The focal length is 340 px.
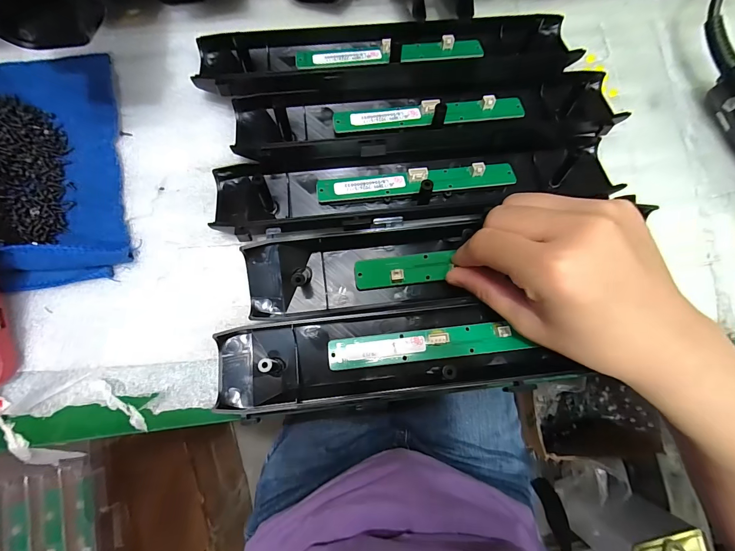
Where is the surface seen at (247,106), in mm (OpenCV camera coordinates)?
(-85, -120, 243)

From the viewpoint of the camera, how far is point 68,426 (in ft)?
0.909

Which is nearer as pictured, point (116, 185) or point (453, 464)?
point (116, 185)

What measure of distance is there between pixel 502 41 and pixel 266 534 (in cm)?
49.6

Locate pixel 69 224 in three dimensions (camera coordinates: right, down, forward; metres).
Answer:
(-0.198, -0.034, 0.227)

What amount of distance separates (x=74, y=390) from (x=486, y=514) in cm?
35.7

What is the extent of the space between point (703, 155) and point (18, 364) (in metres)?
0.503

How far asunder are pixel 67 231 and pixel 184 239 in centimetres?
7.6

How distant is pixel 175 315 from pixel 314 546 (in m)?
0.227

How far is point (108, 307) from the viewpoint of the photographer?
0.728ft

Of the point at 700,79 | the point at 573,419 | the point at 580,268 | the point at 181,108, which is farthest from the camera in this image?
the point at 573,419

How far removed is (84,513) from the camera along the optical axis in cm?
41.1

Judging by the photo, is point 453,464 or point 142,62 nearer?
point 142,62

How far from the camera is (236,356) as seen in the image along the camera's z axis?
0.217 meters

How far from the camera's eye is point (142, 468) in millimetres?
543

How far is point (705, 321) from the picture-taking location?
0.165 metres

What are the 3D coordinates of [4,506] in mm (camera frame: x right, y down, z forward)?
(-426, 272, 402)

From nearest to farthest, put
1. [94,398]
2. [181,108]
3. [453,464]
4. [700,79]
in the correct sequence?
1. [94,398]
2. [181,108]
3. [700,79]
4. [453,464]

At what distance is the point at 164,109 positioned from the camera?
245 millimetres

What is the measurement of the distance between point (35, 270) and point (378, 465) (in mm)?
333

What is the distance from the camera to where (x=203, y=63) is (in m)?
0.251

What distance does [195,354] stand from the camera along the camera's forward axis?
0.220 m

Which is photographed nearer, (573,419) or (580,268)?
(580,268)
